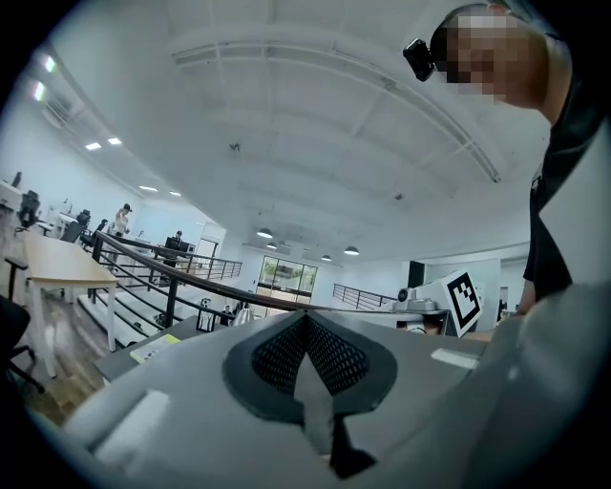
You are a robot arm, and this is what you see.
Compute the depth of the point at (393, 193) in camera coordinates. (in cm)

320.9 cm.

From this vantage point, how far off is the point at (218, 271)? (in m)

5.041 m.

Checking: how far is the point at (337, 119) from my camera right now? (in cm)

193.5 cm.

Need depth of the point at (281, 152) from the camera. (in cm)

280.8 cm.

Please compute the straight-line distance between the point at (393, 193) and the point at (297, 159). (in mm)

2495 mm.

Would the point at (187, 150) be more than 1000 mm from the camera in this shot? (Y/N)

Y.

